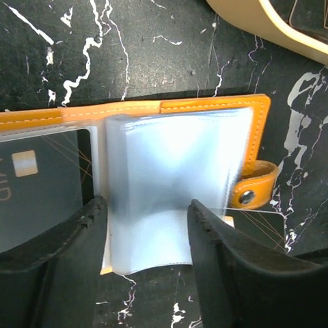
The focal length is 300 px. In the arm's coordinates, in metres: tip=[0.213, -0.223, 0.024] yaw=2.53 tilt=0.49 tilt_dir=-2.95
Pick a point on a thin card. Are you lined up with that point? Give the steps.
Thin card: pixel (258, 229)
Where the gripper would land: (145, 202)
Gap right in the image ~ 0.085 m
Gap up in the image ~ -0.050 m
Image right, in the arm's axes = (cos(yaw), sin(yaw)) = (cos(2.53), sin(2.53)) = (-0.819, 0.574)
Image up, in the arm's axes = (-sin(yaw), cos(yaw)) = (-0.574, -0.819)
Move = gap right * image right + gap up * image up = 0.085 * (-0.819, 0.574) + (-0.050) * (-0.574, -0.819) = (-0.041, 0.090) m
Target = tip + move = (0.213, -0.223) + (-0.041, 0.090) = (0.172, -0.133) m
Distance to move = sqrt((-0.041)**2 + 0.090**2) = 0.099 m
Lined up (within 0.02 m)? 0.099 >= 0.02, so no
